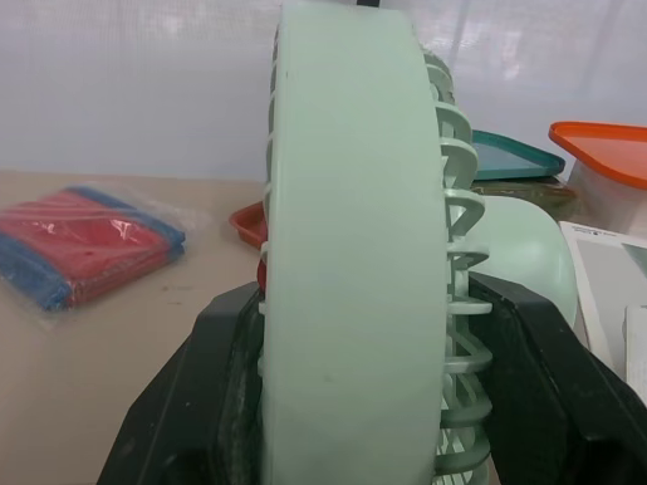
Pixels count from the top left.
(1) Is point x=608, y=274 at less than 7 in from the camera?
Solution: No.
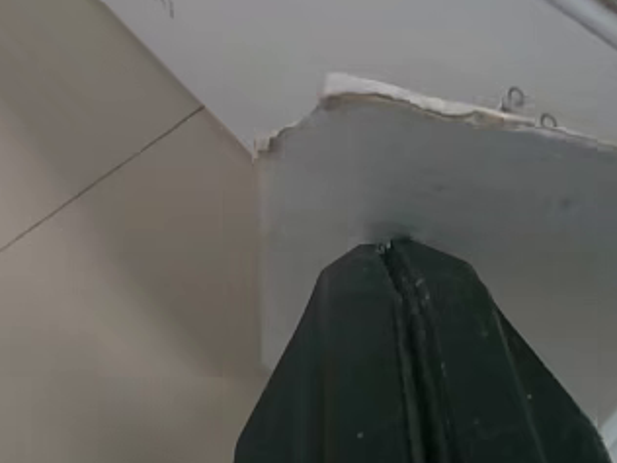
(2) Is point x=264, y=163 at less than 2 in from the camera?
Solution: No.
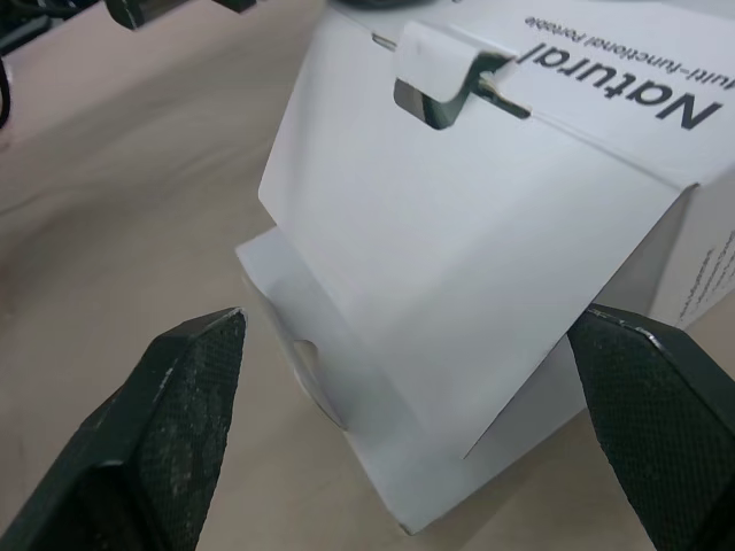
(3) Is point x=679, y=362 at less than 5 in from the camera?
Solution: Yes.
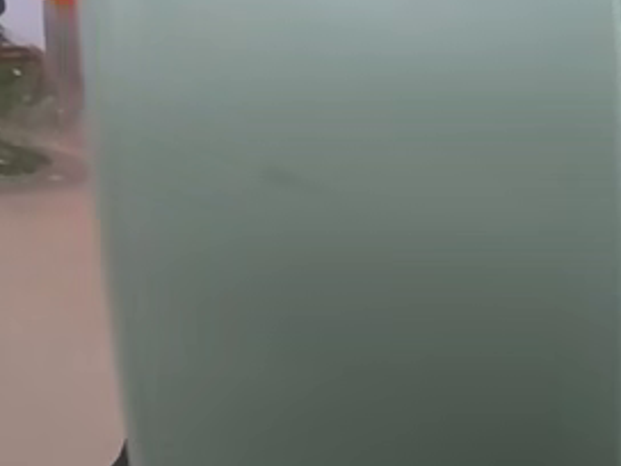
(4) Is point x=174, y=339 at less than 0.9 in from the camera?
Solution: No.
